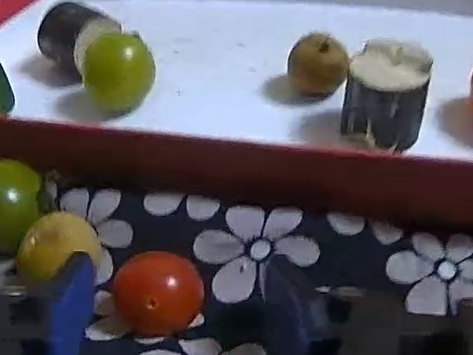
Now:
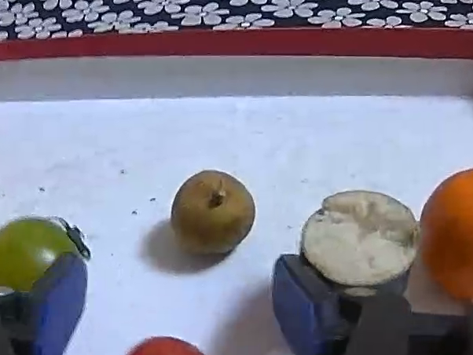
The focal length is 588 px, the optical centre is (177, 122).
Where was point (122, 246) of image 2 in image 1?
[244, 89]
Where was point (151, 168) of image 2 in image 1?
[265, 44]
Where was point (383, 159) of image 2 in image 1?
[445, 52]
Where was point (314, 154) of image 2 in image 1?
hidden
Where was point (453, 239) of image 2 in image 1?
out of view
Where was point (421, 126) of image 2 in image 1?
out of view
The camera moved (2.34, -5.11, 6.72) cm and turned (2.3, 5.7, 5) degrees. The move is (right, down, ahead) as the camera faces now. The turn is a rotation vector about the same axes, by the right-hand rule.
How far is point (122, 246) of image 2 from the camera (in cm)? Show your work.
Match in image 1: (244, 89)
Lens distortion: small
Corrected for the turn = (244, 89) rotated by (-2.3, -5.7, -5) degrees = (183, 110)
Disparity in y = 110 − 246 = -136 px
Pixels from centre = 110 − 122 = -12 px
Depth = (focal length × move down − pixels from centre × move ahead) ÷ disparity = (588 × (-5.11) − (-12) × 6.72) ÷ (-136) = (-3004.68 − (-80.64)) ÷ (-136) = -2924.04 ÷ (-136) = 21.5 cm
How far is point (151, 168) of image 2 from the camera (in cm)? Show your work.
Match in image 1: (265, 44)
Lens distortion: small
Corrected for the turn = (265, 44) rotated by (-2.3, -5.7, -5) degrees = (200, 64)
Disparity in y = 64 − 168 = -104 px
Pixels from centre = 64 − 122 = -58 px
Depth = (focal length × move down − pixels from centre × move ahead) ÷ disparity = (588 × (-5.11) − (-58) × 6.72) ÷ (-104) = (-3004.68 − (-389.76)) ÷ (-104) = -2614.92 ÷ (-104) = 25.1 cm
